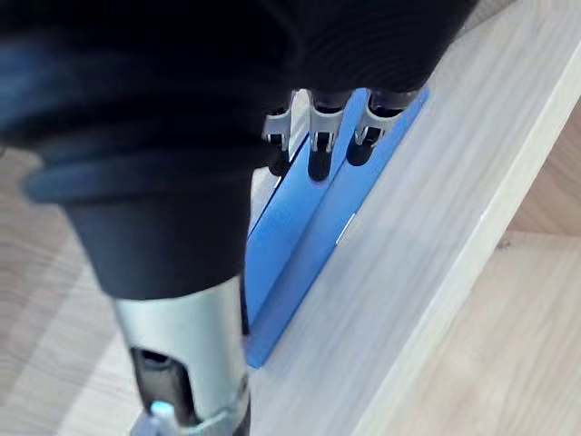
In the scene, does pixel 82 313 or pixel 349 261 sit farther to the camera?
pixel 82 313

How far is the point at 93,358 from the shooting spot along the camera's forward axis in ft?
1.38

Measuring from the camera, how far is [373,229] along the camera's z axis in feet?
0.80

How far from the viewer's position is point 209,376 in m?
0.08

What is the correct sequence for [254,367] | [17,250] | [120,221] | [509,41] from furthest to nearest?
[17,250], [254,367], [509,41], [120,221]

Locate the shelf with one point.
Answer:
(436, 209)

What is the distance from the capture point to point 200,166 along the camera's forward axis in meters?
0.06

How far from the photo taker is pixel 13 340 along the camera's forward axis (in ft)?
1.25

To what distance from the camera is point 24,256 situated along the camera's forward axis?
0.37 m

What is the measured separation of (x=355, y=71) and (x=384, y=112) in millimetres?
56

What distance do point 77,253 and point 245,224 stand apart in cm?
42.4

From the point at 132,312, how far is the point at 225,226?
0.106ft

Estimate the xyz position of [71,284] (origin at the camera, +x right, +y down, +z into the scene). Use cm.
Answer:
(-30.8, 8.3, 39.8)

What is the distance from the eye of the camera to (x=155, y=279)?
68mm

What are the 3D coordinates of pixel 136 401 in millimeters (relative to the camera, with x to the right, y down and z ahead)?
(-235, 282, 439)

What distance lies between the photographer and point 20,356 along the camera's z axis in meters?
0.39

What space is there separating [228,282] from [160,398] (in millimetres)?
38

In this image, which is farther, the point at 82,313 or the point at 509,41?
the point at 82,313
